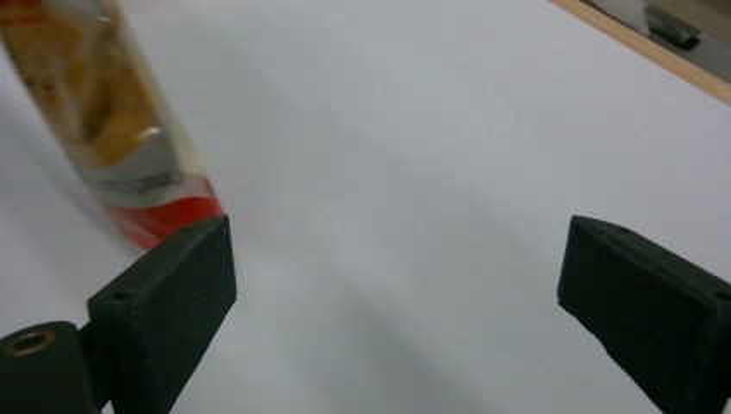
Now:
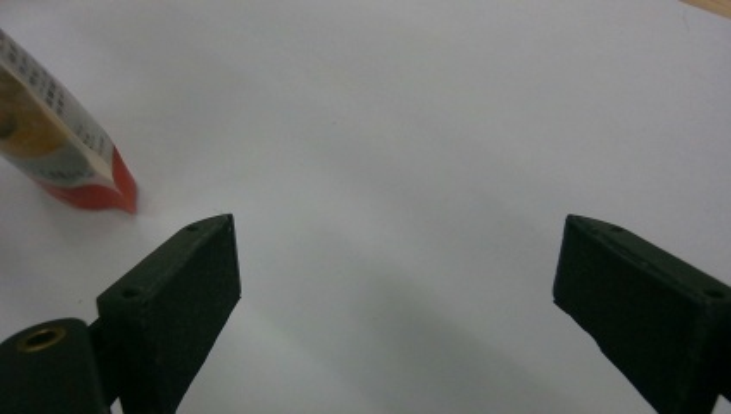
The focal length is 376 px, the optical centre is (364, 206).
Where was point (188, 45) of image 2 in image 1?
[277, 67]
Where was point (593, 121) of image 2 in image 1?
[643, 206]
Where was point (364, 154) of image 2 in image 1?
[435, 203]
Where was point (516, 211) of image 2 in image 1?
hidden
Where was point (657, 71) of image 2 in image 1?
[703, 167]
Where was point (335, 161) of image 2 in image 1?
[408, 205]
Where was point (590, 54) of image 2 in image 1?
[643, 140]
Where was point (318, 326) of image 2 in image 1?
[386, 365]
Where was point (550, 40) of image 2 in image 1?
[608, 120]
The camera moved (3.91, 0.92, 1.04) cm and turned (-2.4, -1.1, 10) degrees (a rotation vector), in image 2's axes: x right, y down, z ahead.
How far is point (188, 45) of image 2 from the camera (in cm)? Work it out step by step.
Match in image 1: (277, 67)
Lens distortion: small
Without the rotation = (277, 67) rotated by (2.4, 1.1, -10) degrees = (259, 67)
Parallax in x = 259 - 188 = 71 px
Pixels from centre = 259 - 364 = -105 px
Depth = (focal length × move right - pixels from centre × move ahead) / parallax = (376 × 3.91 - (-105) × 1.04) / 71 = (1470.16 - (-109.2)) / 71 = 1579.36 / 71 = 22.2 cm
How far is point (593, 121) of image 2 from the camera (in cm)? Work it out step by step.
Match in image 1: (643, 206)
Lens distortion: small
Without the rotation = (643, 206) rotated by (2.4, 1.1, -10) degrees = (650, 140)
Parallax in x = 650 - 593 = 57 px
Pixels from centre = 650 - 364 = 286 px
Depth = (focal length × move right - pixels from centre × move ahead) / parallax = (376 × 3.91 - 286 × 1.04) / 57 = (1470.16 - 297.44) / 57 = 1172.72 / 57 = 20.6 cm
